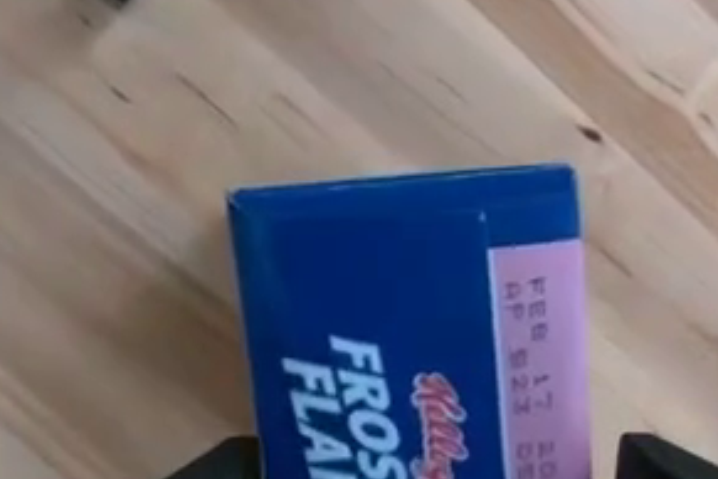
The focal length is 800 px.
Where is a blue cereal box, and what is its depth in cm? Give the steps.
Location: (410, 275)
Edge pixels: (265, 469), (588, 427)
Size in the image = √((588 − 265)² + (469 − 427)²) = 326 px
Real size ≈ 4.1 cm
Depth = focal length × real size ÷ size in the image = 800 × 4.1 ÷ 326 = 10.1 cm
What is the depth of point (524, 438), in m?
0.100
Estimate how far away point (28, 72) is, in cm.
19.7
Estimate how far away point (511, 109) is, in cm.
21.9
